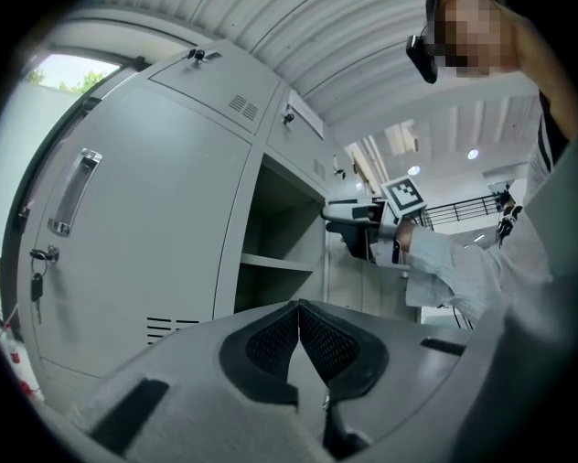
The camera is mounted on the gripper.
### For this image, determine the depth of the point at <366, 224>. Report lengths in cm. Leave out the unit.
21.3

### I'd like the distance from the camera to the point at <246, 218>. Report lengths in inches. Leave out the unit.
8.9

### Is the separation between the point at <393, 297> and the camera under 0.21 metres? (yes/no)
no

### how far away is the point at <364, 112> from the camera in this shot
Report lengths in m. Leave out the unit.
1.182

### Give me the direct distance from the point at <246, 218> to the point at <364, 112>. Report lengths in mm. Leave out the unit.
1916

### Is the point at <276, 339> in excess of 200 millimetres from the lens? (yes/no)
no

